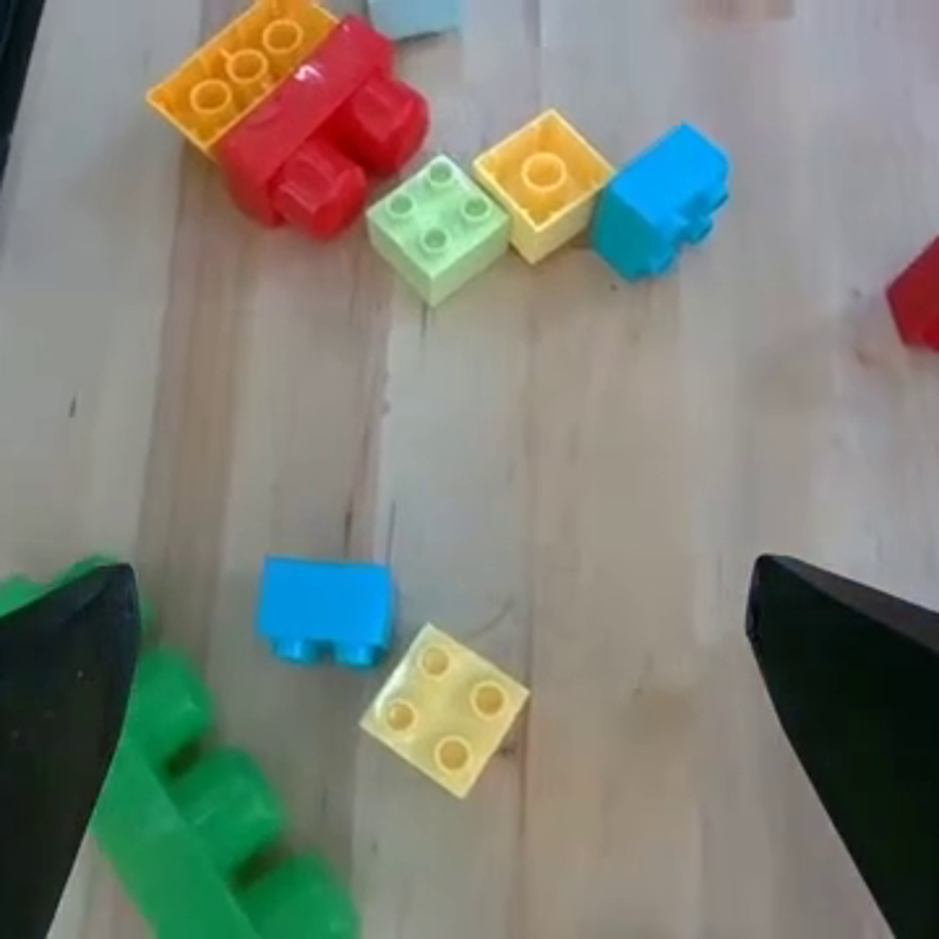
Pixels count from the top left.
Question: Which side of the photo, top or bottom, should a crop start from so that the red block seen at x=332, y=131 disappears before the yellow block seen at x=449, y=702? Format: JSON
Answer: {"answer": "top"}

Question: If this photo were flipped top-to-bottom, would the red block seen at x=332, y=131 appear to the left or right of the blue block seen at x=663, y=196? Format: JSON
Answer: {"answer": "left"}

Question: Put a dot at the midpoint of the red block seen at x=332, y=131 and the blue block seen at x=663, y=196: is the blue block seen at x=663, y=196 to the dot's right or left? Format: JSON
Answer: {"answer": "right"}

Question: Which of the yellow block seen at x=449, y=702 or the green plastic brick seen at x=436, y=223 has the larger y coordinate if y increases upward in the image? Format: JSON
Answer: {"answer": "the green plastic brick"}

